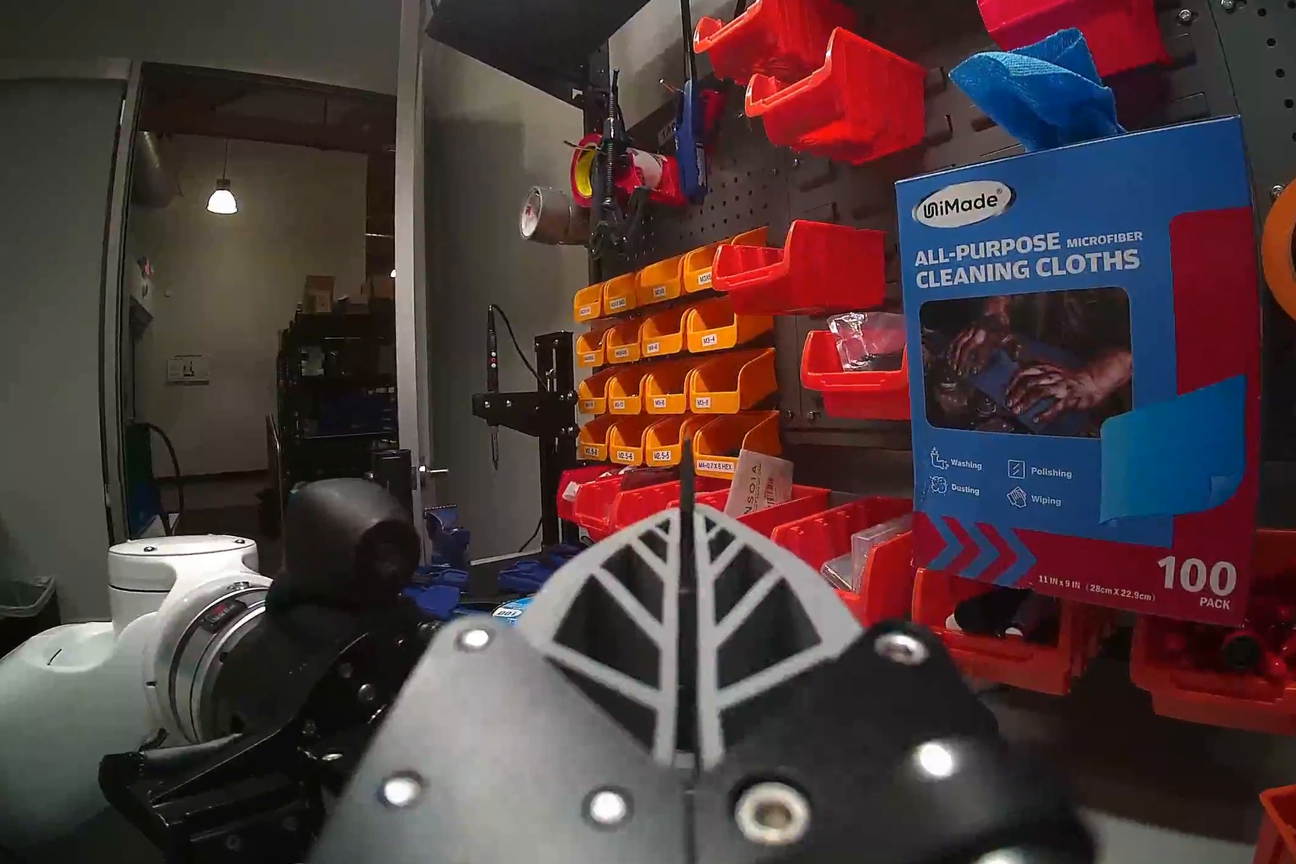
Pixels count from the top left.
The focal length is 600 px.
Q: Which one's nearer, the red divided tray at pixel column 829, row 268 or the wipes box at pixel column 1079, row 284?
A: the wipes box
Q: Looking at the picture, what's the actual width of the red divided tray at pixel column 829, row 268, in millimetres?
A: approx. 84mm
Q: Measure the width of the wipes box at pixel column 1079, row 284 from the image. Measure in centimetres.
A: approx. 17.4cm
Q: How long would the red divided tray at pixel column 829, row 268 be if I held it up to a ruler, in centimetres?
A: approx. 17.4cm
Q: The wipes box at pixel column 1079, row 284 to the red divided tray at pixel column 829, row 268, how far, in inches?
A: approx. 11.0in
